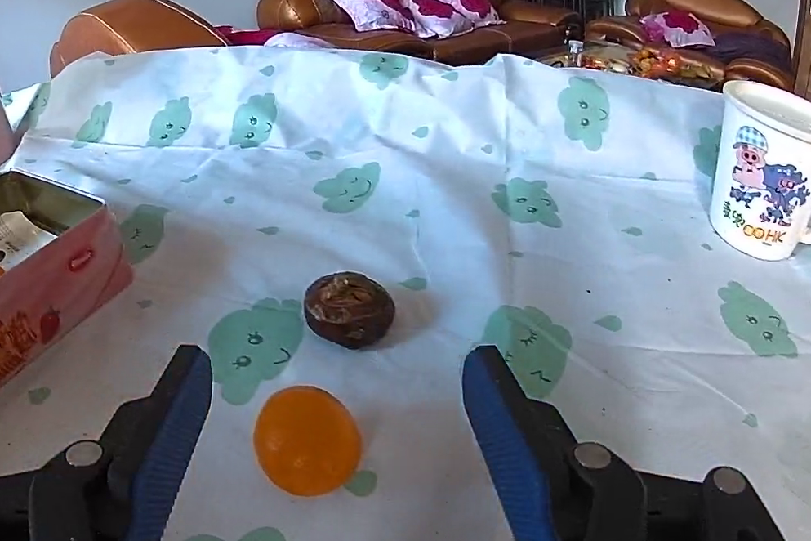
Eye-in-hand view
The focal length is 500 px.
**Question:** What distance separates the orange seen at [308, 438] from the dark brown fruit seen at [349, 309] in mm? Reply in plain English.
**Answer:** I'd say 74 mm.

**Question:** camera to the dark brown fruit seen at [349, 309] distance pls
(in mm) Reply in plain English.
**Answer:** That's 215 mm.

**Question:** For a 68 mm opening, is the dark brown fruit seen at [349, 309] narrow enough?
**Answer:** Yes

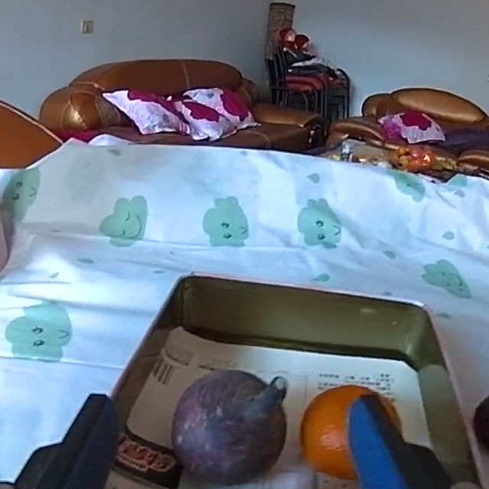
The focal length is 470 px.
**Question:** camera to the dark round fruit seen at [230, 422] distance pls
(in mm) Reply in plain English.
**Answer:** That's 175 mm.

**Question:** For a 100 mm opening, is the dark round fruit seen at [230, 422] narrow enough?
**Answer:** Yes

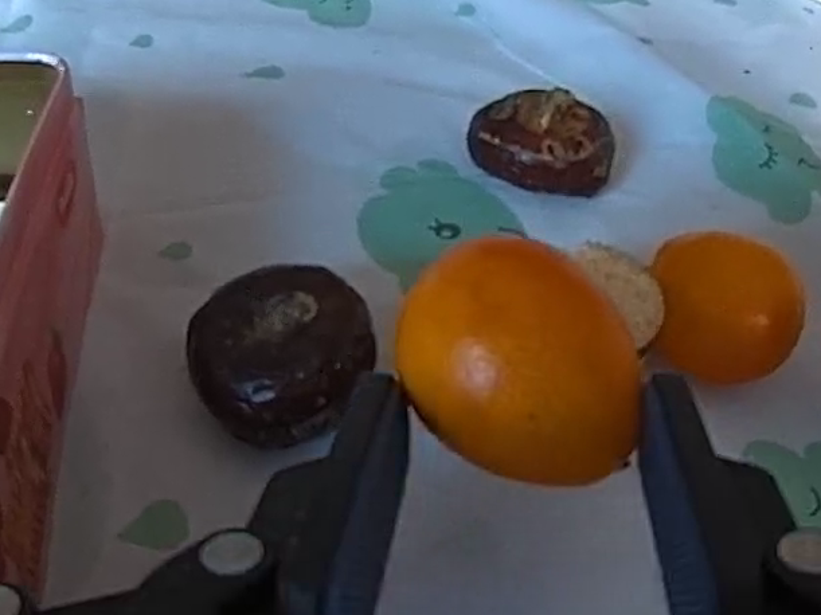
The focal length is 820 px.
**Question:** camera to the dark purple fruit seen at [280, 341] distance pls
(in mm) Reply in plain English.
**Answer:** That's 150 mm.

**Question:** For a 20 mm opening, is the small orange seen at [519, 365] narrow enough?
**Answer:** No

